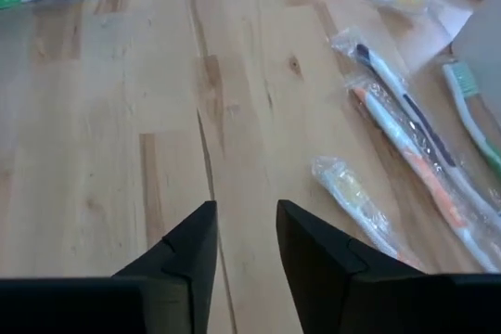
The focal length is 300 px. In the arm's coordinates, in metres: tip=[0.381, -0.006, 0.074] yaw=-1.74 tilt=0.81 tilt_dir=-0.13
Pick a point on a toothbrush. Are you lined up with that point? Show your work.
Toothbrush: pixel (369, 58)
Going straight down, the gripper lands at: (247, 254)
Offset right in the image ~ 0.102 m
Offset up in the image ~ 0.150 m
Image right, in the arm's axes = (cos(yaw), sin(yaw)) = (cos(-1.74), sin(-1.74)) = (-0.168, -0.986)
Image up, in the arm's axes = (-sin(yaw), cos(yaw)) = (0.986, -0.168)
Move = offset right * image right + offset up * image up = 0.102 * (-0.168, -0.986) + 0.150 * (0.986, -0.168) = (0.131, -0.126) m
Goal = tip + move = (0.381, -0.006) + (0.131, -0.126) = (0.512, -0.132) m
Distance to move = sqrt(0.131**2 + (-0.126)**2) = 0.182 m
Lined up (within 0.02 m)? 0.182 >= 0.02, so no
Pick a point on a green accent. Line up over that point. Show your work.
Green accent: pixel (497, 160)
Going straight down, the gripper lands at: (247, 254)
Offset right in the image ~ 0.172 m
Offset up in the image ~ 0.060 m
Image right, in the arm's axes = (cos(yaw), sin(yaw)) = (cos(-1.74), sin(-1.74)) = (-0.168, -0.986)
Image up, in the arm's axes = (-sin(yaw), cos(yaw)) = (0.986, -0.168)
Move = offset right * image right + offset up * image up = 0.172 * (-0.168, -0.986) + 0.060 * (0.986, -0.168) = (0.030, -0.180) m
Goal = tip + move = (0.381, -0.006) + (0.030, -0.180) = (0.411, -0.186) m
Distance to move = sqrt(0.030**2 + (-0.180)**2) = 0.182 m
Lined up before moving (within 0.02 m)? 0.182 >= 0.02, so no
